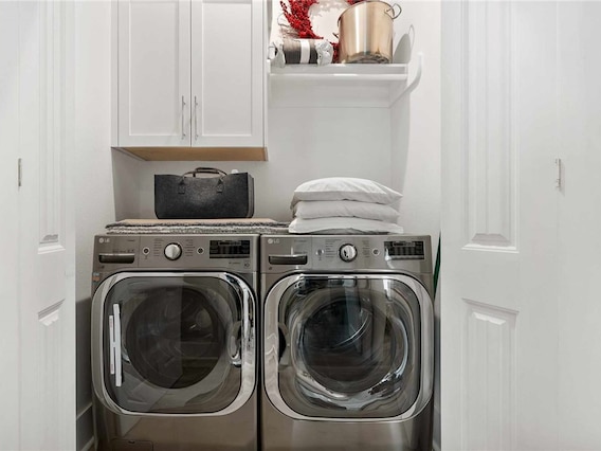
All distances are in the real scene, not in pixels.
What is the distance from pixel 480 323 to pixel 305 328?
65 cm

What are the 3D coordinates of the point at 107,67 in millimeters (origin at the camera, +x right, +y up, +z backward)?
(-865, 708, -1727)

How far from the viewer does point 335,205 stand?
1.55 metres

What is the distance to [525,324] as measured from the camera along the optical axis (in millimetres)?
891

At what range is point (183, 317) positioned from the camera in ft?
4.72

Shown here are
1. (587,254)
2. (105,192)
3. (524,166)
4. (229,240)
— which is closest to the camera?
(587,254)

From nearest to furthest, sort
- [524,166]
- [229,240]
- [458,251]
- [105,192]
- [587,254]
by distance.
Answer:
[587,254]
[524,166]
[458,251]
[229,240]
[105,192]

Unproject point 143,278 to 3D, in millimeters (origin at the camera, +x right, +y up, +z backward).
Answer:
(-580, -197, -1429)

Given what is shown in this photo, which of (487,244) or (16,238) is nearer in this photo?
(16,238)

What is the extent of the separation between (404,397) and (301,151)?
134 cm

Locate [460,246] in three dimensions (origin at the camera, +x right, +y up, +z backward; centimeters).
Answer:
(42, -5, -106)

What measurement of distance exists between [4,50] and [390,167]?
1.84 m

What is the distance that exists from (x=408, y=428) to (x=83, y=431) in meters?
1.26

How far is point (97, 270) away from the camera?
1.42 meters

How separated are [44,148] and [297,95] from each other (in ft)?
4.97

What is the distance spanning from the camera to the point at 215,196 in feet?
5.53

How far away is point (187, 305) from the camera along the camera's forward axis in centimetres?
144

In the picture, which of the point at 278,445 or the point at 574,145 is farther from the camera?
the point at 278,445

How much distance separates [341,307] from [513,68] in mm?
931

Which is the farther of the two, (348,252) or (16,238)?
(348,252)

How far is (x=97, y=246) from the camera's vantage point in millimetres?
1429

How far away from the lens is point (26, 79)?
82cm

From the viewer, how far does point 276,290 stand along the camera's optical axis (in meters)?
1.44
